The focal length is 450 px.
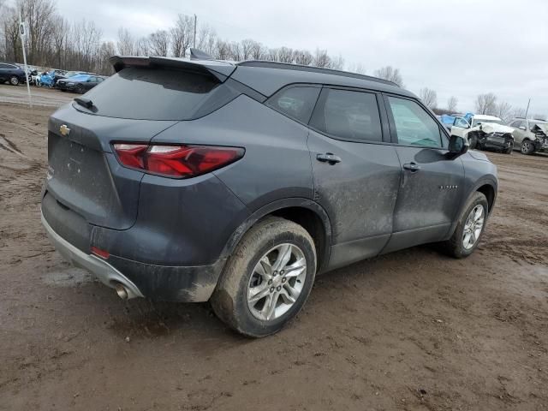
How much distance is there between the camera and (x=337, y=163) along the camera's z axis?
3.17m

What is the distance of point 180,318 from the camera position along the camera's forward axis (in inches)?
128

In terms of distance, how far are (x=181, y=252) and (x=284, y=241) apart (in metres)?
0.73

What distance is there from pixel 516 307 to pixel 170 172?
3290 mm

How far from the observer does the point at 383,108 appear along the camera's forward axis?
148 inches

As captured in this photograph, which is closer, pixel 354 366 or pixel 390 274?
pixel 354 366

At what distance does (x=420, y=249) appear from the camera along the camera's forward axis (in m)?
5.29

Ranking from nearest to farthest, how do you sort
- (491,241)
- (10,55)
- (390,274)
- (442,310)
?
1. (442,310)
2. (390,274)
3. (491,241)
4. (10,55)

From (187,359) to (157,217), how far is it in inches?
37.8

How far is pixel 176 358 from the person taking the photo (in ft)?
9.19

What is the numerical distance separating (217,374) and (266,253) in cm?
79

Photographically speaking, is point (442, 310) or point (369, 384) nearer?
point (369, 384)

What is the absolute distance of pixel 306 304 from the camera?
3623 millimetres

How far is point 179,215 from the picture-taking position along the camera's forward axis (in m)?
2.46

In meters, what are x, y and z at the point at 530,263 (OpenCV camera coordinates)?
(2.97, 0.67, 5.18)

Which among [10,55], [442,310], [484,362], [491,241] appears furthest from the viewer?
[10,55]

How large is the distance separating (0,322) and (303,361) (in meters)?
2.04

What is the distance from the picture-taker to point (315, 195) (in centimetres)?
304

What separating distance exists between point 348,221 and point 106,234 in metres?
1.73

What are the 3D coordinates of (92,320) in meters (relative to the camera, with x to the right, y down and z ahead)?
(-1.27, 0.80, 3.12)

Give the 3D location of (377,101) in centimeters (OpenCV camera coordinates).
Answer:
(86, -87, 373)

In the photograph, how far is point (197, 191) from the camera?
2.46 m

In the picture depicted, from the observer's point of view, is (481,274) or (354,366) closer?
(354,366)
